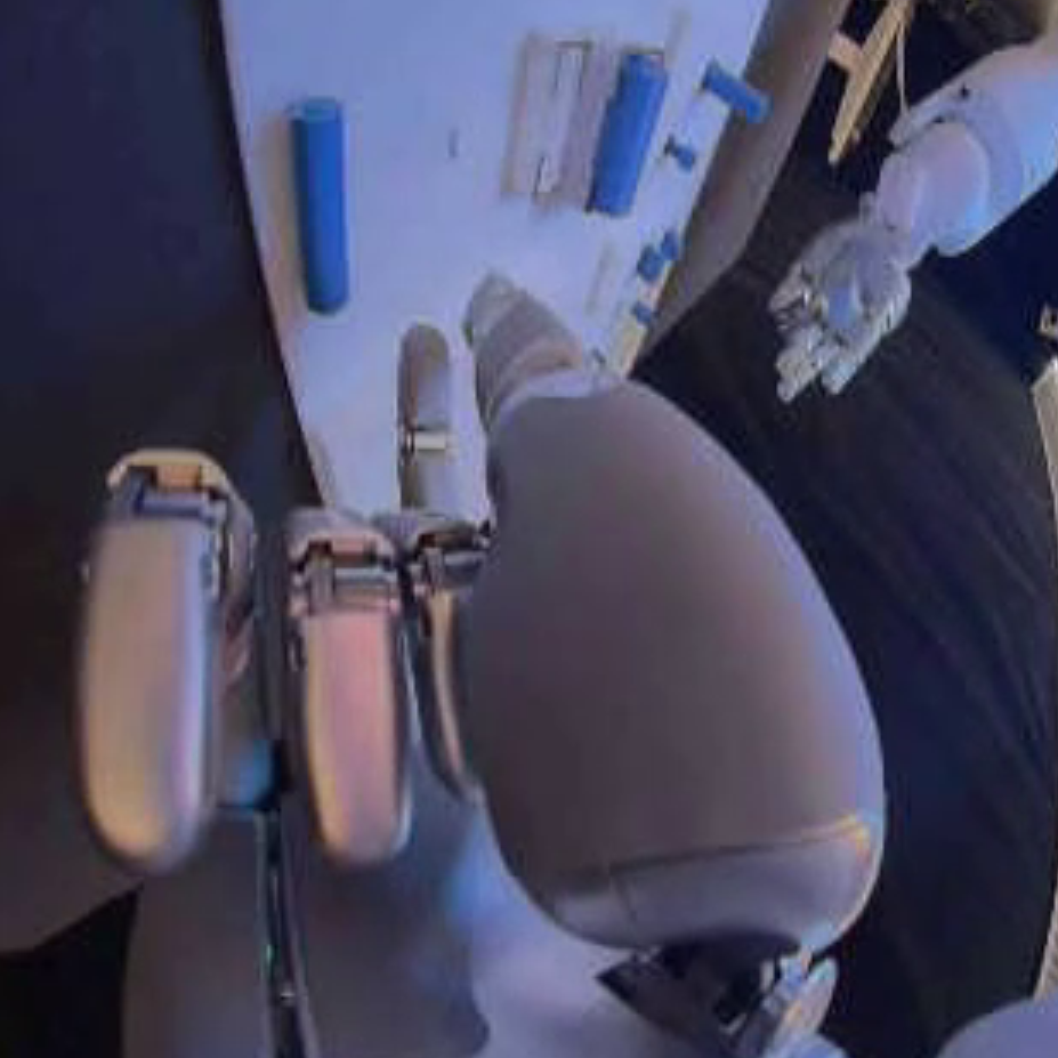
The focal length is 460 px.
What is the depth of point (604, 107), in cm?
19.7
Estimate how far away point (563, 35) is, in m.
0.156
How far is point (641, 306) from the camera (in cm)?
39.4
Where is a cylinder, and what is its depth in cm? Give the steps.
Location: (323, 203)
Opposite edges: (317, 100), (326, 312)
Size in the image = √((326 − 317)² + (312 − 100)²) = 212 px
Physical size ≈ 5.3 cm
Depth = focal length × physical size / size in the image = 460 × 5.3 / 212 = 11.5 cm
